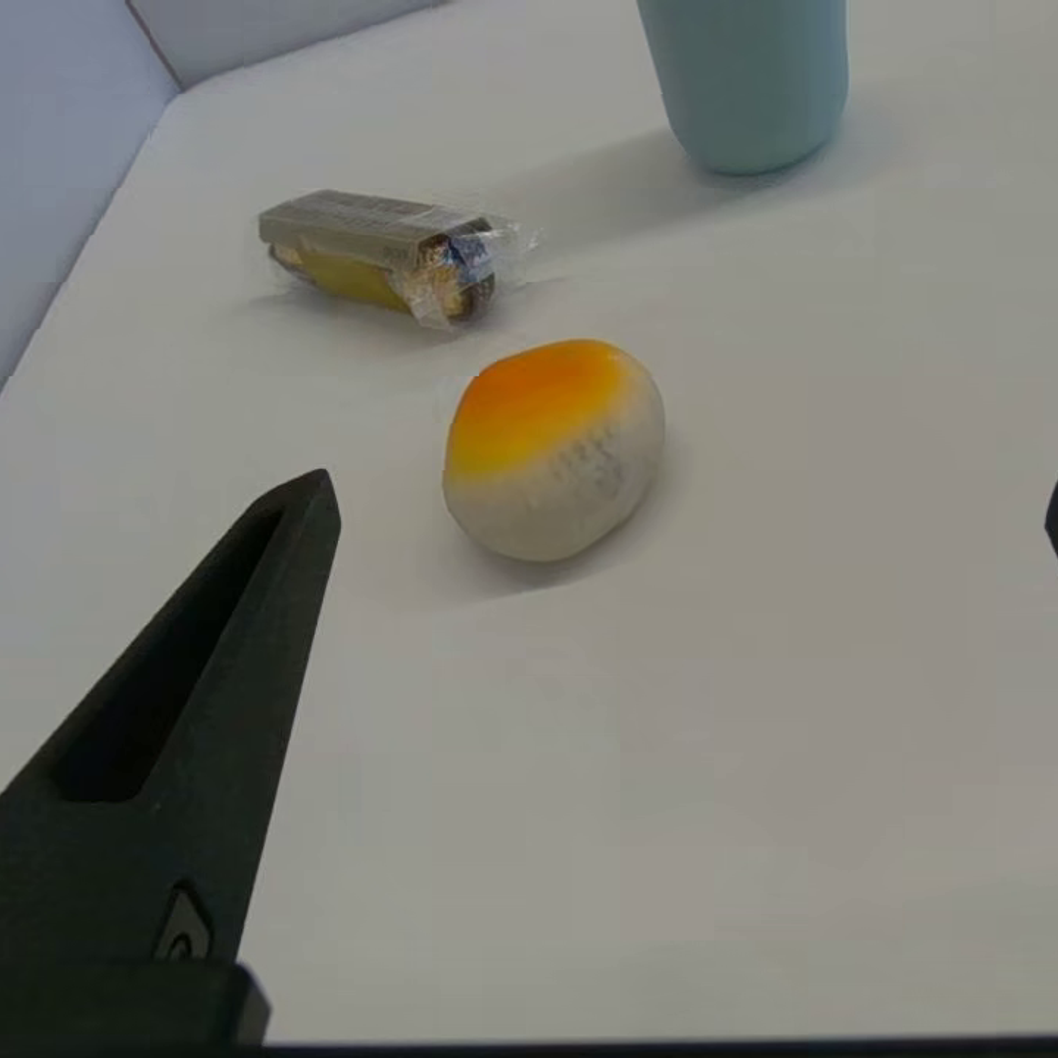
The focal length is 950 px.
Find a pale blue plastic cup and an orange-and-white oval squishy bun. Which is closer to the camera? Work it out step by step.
Pale blue plastic cup: pixel (747, 74), depth ≈ 32.1 cm
Orange-and-white oval squishy bun: pixel (554, 447), depth ≈ 23.9 cm
Comparison: 23.9 < 32.1
Closer: orange-and-white oval squishy bun
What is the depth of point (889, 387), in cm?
26.8
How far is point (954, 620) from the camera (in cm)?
21.5
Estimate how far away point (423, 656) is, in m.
0.250
